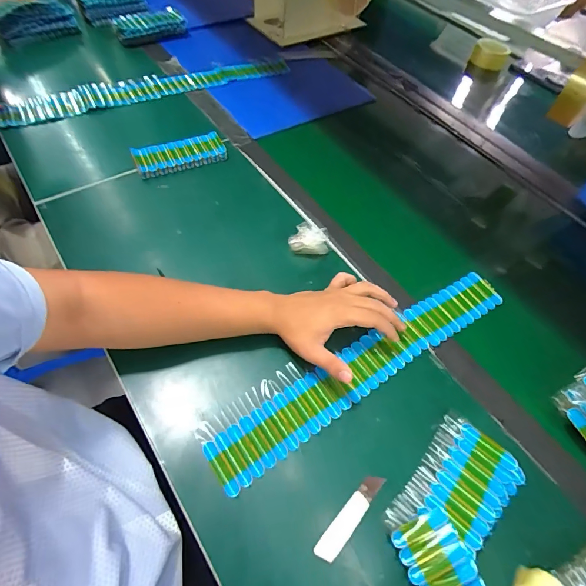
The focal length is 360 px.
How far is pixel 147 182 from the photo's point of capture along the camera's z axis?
0.62 m

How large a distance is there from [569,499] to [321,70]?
35.56 inches

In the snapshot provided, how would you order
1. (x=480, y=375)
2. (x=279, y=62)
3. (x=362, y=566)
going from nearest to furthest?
(x=362, y=566)
(x=480, y=375)
(x=279, y=62)

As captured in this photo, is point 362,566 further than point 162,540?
No

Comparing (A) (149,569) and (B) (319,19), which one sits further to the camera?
(B) (319,19)

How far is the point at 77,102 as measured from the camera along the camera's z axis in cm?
72.8

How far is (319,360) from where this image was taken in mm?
422

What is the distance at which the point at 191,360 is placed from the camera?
1.500 ft

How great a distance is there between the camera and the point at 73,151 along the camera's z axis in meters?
0.74

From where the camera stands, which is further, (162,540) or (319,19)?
(319,19)

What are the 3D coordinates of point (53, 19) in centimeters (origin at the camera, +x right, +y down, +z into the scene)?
(-52.4, -59.7, 79.6)

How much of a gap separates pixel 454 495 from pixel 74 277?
45.9cm

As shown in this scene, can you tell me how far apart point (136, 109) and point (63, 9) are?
0.32m

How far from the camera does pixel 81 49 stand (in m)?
0.83

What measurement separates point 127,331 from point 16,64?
850 millimetres

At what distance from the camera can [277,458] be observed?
15.75 inches

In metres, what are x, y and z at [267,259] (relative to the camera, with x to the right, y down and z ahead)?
(-0.043, -0.057, 0.626)

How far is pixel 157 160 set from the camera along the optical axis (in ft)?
2.06

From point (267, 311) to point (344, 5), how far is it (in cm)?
85.6

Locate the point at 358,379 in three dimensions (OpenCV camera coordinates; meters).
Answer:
(0.082, 0.108, 0.453)

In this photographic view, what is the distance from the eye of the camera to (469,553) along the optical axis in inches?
13.93

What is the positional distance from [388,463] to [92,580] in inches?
12.12

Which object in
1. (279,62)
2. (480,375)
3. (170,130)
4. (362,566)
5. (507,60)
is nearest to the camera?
(362,566)
